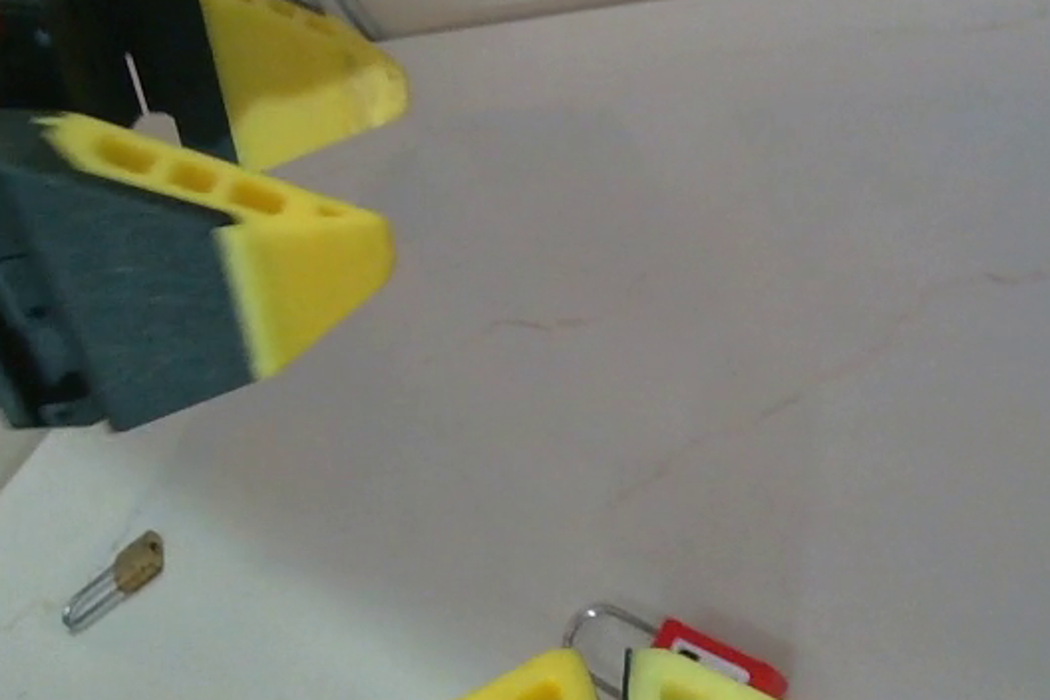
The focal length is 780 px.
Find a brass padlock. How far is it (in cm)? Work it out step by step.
Pixel: (116, 581)
Edges: (64, 622), (162, 544)
Size in pixels = √((162 - 64)² + (622 - 544)²) = 125 px
Real size ≈ 7.7 cm
Distance = focal length × real size / size in pixels = 780 × 7.7 / 125 = 48.0 cm
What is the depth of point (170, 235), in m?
0.139
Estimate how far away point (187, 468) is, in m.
0.511
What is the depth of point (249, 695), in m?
0.379
